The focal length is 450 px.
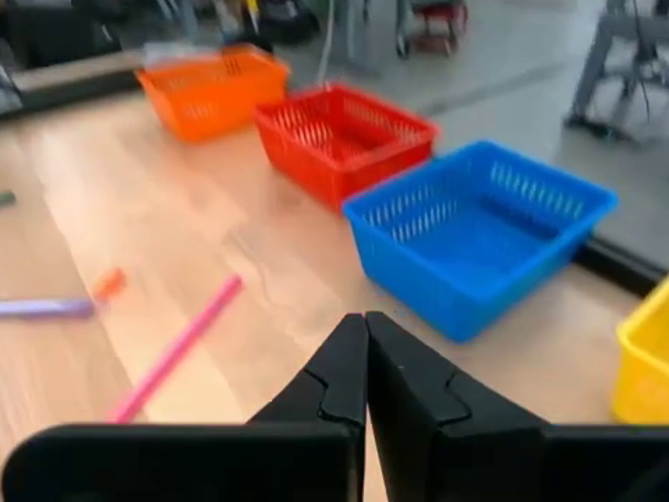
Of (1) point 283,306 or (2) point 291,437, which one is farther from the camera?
(1) point 283,306

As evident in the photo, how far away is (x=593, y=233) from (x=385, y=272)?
15.8cm

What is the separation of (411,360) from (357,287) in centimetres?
24.2

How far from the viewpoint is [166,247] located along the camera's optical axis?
0.35m

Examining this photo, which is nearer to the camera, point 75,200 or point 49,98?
point 75,200

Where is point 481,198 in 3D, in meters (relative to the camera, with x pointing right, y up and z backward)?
(0.121, 0.043, -0.377)

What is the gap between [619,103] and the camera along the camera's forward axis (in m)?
2.64

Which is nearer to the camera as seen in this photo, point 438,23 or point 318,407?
point 318,407

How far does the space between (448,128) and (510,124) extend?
1.161 feet

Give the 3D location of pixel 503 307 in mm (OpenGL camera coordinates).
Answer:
(104, -35, -281)

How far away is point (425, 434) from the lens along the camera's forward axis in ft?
0.20

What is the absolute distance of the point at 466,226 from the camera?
36.5 centimetres

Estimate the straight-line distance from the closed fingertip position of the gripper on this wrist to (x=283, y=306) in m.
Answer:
0.20

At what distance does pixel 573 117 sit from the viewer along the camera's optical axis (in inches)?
98.84

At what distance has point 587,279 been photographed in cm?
32.0

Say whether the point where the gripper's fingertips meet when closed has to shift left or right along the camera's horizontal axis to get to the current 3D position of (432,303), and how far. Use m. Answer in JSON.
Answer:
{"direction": "right", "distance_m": 0.052}

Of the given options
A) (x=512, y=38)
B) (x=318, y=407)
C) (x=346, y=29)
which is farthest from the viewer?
(x=512, y=38)

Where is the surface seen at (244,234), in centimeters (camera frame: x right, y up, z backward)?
(-7.4, 1.3, -36.8)

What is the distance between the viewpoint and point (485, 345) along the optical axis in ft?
0.91

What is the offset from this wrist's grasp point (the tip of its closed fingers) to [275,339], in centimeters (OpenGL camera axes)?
(-4.4, -3.7, -17.5)

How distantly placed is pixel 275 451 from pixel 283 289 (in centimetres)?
28.6

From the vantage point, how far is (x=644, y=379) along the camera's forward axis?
0.21m

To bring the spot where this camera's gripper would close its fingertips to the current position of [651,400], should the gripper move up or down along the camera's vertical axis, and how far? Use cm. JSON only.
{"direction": "down", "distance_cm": 5.1}

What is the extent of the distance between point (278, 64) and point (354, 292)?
1.107 feet

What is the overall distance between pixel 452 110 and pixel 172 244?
2.59m

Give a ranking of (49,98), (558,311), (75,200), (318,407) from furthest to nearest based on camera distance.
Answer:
(49,98)
(75,200)
(558,311)
(318,407)

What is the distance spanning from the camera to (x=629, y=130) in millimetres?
2381
